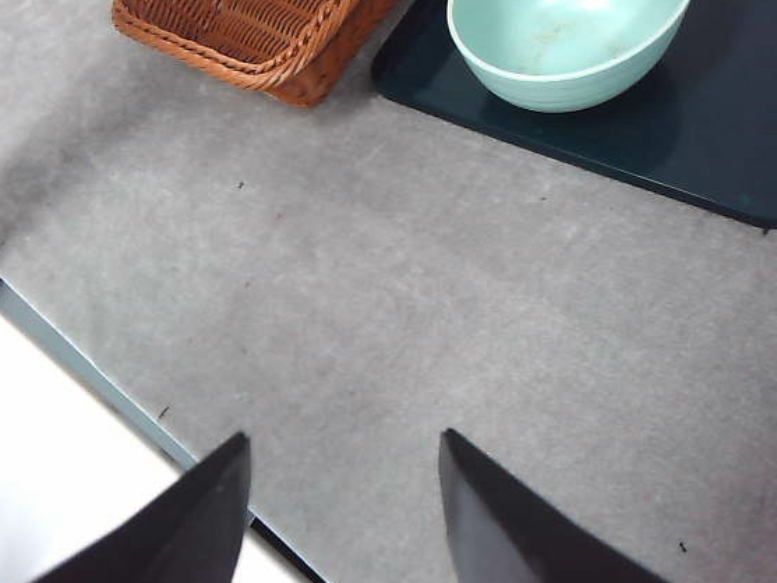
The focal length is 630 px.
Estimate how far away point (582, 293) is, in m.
0.313
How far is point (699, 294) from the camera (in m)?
0.293
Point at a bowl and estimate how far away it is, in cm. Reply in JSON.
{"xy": [555, 38], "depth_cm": 36.8}
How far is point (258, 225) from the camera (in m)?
0.405
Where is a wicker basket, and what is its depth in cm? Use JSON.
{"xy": [279, 31], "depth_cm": 45.7}
